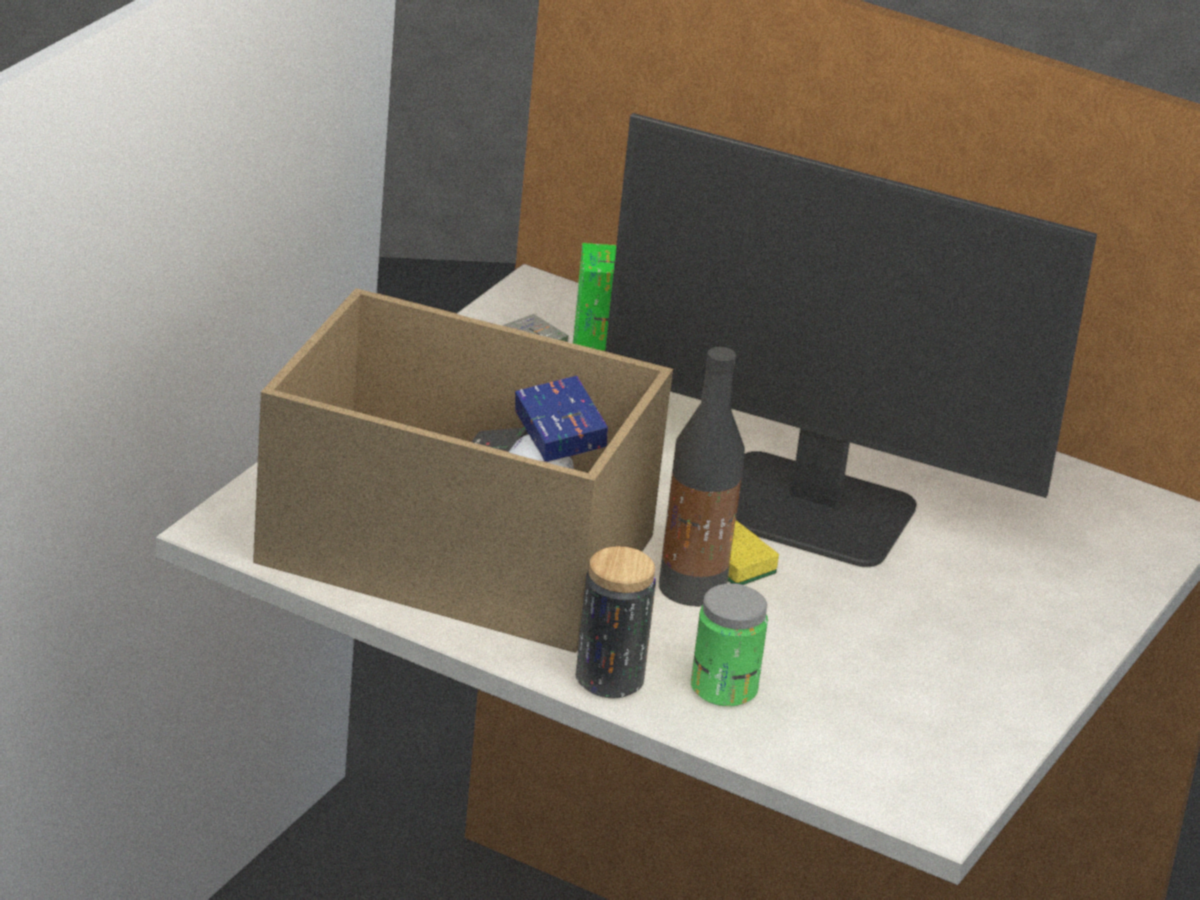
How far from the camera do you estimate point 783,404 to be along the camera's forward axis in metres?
3.91

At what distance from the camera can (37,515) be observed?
400.9 centimetres

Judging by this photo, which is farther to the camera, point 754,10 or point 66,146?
point 754,10

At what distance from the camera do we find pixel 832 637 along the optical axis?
375.2 centimetres

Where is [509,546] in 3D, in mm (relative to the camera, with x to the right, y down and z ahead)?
(-96, 103, 3644)

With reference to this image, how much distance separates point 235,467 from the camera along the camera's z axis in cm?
440.1

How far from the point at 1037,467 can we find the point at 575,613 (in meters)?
0.56

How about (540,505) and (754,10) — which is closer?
(540,505)

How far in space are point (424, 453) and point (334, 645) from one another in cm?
125.5

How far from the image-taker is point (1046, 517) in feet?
13.14

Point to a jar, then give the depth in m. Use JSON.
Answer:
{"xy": [616, 622], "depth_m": 3.558}

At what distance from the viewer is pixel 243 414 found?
14.347 ft

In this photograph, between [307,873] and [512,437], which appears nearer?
[512,437]

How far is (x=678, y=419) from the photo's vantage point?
4121mm

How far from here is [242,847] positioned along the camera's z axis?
4786 millimetres

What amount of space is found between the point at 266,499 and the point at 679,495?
449 millimetres

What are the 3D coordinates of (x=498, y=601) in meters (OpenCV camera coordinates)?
(-0.109, 0.163, 3.683)

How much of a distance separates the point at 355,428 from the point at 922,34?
0.86 m
